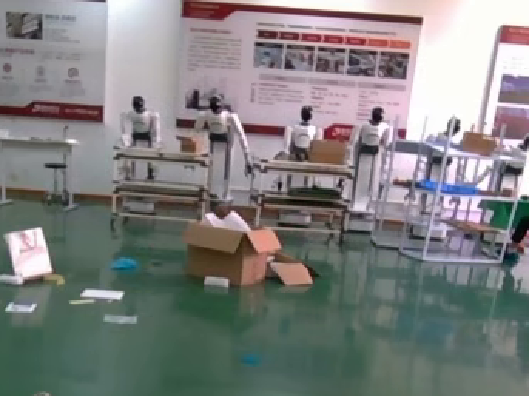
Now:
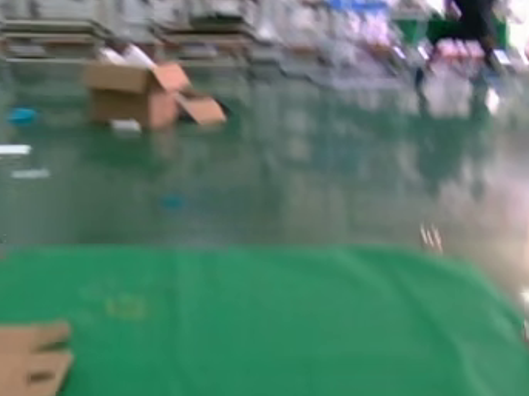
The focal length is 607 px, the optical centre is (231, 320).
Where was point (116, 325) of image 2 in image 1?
out of view
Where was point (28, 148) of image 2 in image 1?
[122, 295]
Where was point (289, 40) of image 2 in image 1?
[382, 214]
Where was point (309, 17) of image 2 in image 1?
[402, 195]
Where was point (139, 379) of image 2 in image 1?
out of view
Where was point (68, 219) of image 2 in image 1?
[148, 366]
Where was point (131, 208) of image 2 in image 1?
[210, 361]
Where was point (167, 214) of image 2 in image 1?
[244, 371]
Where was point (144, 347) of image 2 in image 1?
out of view
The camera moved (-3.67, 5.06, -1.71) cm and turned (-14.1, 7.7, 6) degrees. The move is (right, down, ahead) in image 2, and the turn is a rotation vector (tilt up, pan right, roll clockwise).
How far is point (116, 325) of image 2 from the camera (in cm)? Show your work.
Same point in image 1: out of view, so can't triangulate
Depth by eye ~ 62.7 cm
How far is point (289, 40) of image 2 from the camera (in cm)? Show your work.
Same point in image 1: (382, 214)
Lens distortion: small
Without the rotation = (382, 214) rotated by (14.1, -7.7, -6) degrees = (285, 42)
Disparity in x = 285 - 289 = -4 px, too small to triangulate
Depth by eye ~ 628.9 cm
